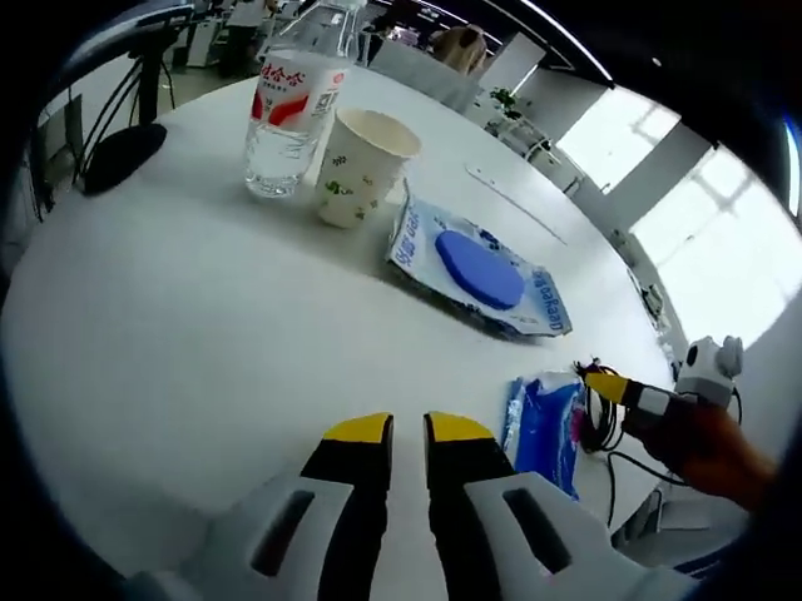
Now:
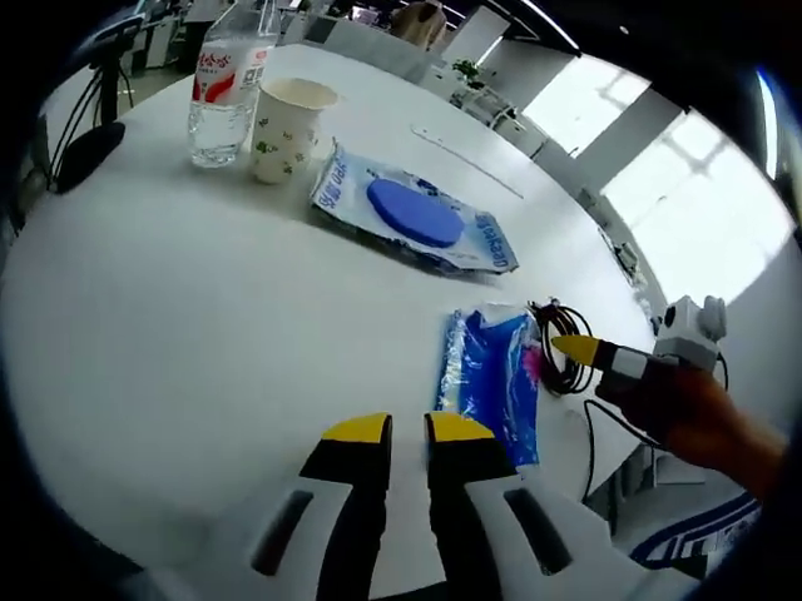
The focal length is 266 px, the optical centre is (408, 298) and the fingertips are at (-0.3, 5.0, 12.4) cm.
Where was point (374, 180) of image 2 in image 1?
[442, 232]
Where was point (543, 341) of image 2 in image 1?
[586, 402]
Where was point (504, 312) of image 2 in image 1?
[559, 379]
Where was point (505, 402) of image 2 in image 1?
[556, 467]
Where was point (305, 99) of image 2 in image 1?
[381, 136]
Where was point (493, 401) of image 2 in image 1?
[544, 464]
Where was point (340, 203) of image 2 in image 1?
[414, 260]
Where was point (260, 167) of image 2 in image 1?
[328, 208]
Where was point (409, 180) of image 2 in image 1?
[473, 232]
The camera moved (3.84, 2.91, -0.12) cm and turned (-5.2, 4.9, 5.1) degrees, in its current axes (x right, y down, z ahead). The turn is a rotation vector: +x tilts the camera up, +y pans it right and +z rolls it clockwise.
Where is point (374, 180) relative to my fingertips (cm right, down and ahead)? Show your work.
In image 1: (442, 232)
Lens distortion: too large to triangulate
Depth ≈ 23.5 cm
Right of the camera ≈ -3.3 cm
Down from the camera ≈ -11.3 cm
Offset = (right, down, depth) - fingertips = (-3.3, -11.3, 23.5) - (-0.3, 5.0, 12.4) = (-3.0, -16.3, 11.1) cm
Between the fingers? no
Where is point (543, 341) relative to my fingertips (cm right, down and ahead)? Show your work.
In image 1: (586, 402)
Lens distortion: too large to triangulate
Depth ≈ 24.8 cm
Right of the camera ≈ 13.9 cm
Down from the camera ≈ 4.4 cm
Offset = (right, down, depth) - fingertips = (13.9, 4.4, 24.8) - (-0.3, 5.0, 12.4) = (14.2, -0.6, 12.4) cm
Between the fingers? no
